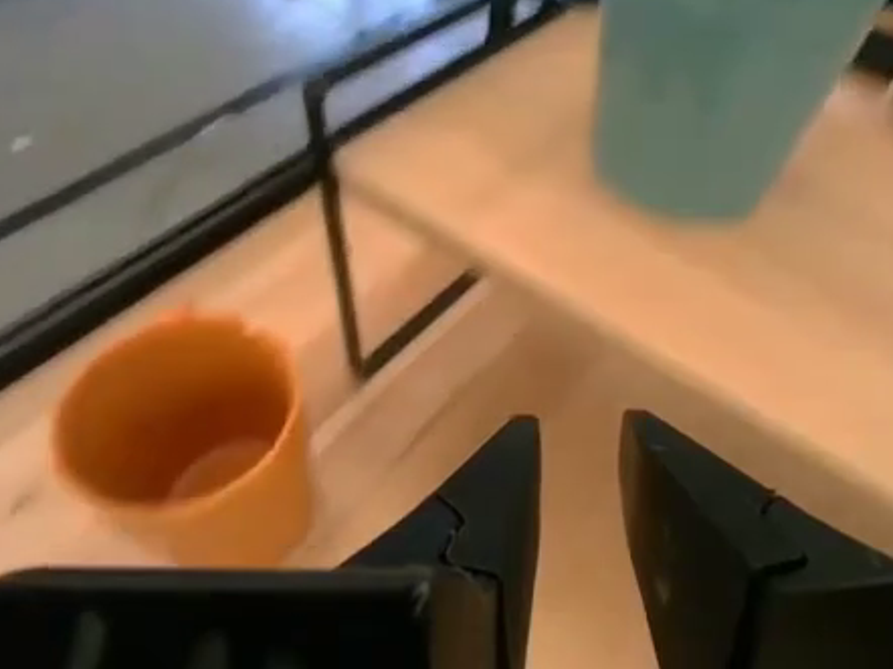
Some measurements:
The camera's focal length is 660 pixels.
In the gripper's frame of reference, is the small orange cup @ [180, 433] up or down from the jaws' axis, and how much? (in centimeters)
9 cm down
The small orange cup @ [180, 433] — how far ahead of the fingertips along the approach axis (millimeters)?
168 mm
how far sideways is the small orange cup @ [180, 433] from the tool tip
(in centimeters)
16 cm left
